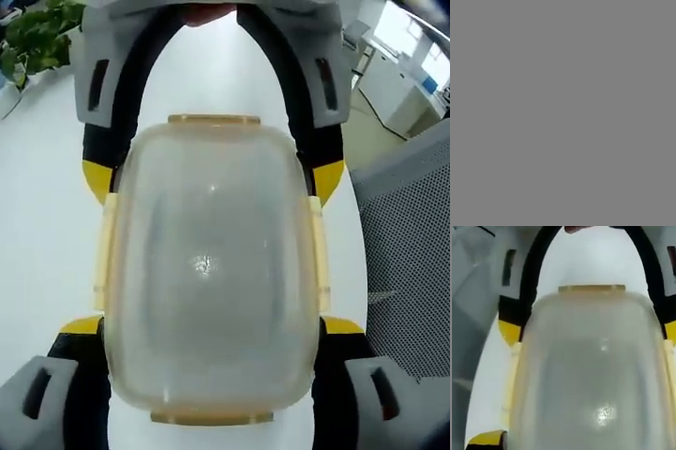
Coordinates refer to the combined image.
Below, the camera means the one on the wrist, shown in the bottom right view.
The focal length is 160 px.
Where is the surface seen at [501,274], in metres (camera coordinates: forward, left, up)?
(0.093, 0.041, 0.040)

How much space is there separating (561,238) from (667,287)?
40.2cm

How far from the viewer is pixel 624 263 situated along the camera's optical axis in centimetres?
28.0

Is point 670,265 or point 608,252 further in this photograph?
point 608,252

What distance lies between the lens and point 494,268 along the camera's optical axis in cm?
9.1

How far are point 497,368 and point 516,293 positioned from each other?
132 mm

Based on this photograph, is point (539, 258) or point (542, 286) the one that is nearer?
point (539, 258)

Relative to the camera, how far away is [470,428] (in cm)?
16.1

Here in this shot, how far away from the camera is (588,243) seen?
0.350 metres

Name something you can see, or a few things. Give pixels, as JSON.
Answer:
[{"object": "container", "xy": [594, 411]}]

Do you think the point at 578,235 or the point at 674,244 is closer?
the point at 674,244

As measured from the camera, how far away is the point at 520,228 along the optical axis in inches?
2.88

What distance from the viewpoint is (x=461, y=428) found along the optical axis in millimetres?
173

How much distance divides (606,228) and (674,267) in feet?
1.457

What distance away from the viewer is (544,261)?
12.79 inches

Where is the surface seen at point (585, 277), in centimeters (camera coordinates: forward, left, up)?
(26.8, -3.3, 10.7)

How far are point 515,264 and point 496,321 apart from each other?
178 mm

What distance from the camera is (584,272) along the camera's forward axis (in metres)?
0.276
